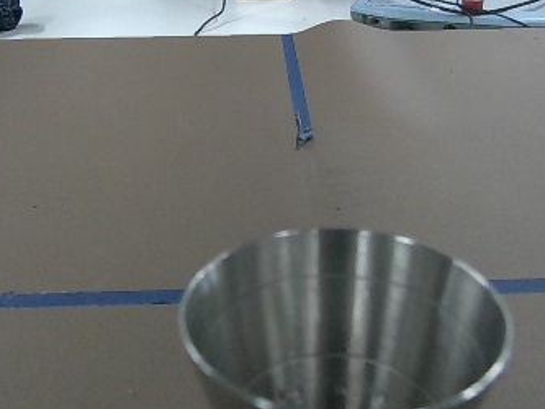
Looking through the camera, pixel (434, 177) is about 416mm away.
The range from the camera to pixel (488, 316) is 136mm.
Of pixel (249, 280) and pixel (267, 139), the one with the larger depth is pixel (267, 139).
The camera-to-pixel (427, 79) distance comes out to 563mm.
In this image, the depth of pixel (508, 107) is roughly 509mm.
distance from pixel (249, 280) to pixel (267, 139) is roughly 322mm
